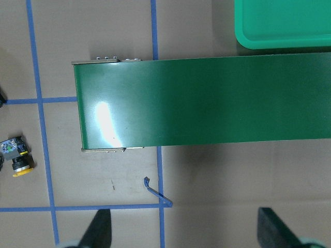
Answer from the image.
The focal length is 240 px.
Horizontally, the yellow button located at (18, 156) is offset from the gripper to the left.
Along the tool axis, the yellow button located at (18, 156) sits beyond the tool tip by 31.6 cm.
